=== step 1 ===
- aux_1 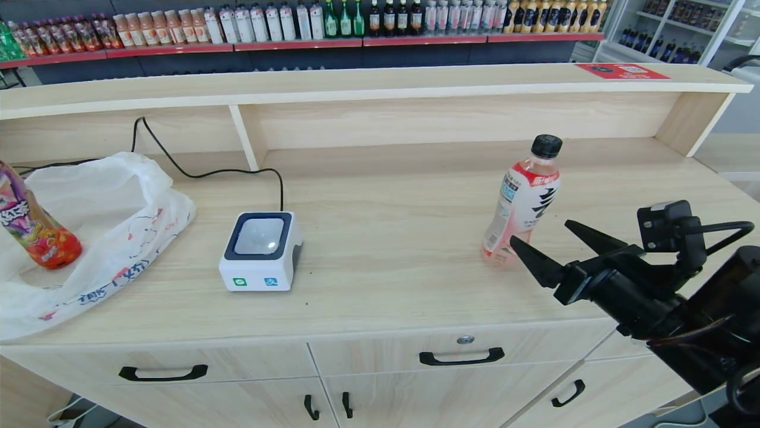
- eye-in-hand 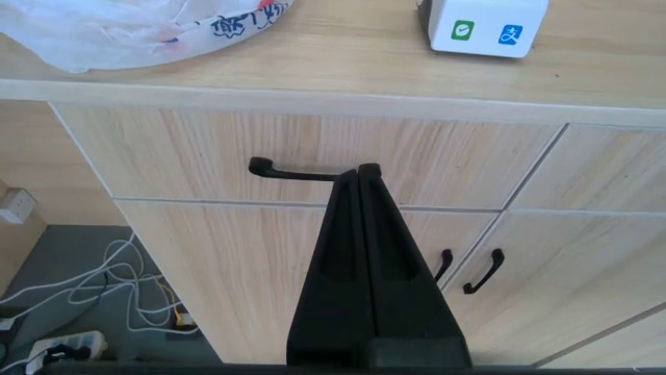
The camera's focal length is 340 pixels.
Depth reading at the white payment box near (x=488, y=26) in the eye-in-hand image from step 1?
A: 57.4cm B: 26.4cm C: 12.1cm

B

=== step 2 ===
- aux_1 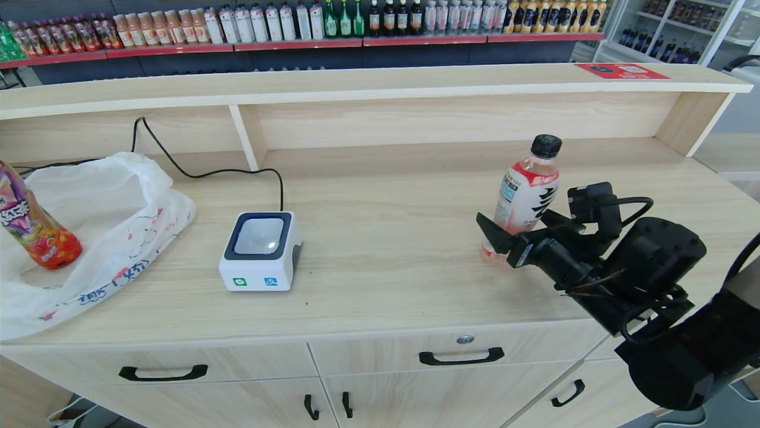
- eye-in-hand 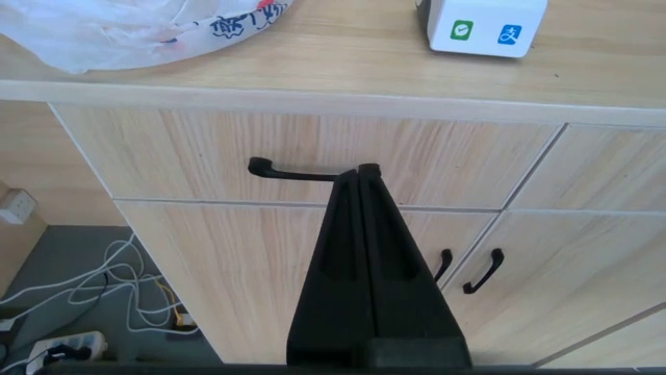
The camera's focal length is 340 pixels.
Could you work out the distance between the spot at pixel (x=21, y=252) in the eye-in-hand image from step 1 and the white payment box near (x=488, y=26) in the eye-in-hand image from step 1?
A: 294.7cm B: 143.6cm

B

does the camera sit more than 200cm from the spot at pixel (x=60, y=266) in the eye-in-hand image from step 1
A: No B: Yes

A

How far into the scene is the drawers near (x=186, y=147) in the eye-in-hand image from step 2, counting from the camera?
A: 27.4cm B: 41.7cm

A

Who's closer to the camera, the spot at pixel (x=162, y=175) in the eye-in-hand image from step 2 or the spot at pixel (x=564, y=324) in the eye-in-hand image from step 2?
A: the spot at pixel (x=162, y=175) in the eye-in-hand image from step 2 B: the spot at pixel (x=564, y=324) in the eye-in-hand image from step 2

A

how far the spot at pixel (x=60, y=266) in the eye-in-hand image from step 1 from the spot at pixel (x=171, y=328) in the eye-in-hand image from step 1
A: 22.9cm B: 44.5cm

B

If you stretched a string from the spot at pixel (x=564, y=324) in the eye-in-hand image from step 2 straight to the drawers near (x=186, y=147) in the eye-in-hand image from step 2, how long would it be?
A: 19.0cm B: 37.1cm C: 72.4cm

C

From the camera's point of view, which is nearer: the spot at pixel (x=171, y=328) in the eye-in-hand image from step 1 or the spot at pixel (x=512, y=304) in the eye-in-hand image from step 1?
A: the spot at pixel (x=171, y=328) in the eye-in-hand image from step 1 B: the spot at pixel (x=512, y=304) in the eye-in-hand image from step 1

B

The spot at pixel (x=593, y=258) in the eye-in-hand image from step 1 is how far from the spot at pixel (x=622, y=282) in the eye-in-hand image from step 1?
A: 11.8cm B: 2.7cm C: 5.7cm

A

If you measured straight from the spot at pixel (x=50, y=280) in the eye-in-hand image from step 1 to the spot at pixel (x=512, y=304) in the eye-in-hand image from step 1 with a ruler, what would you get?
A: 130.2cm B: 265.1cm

A

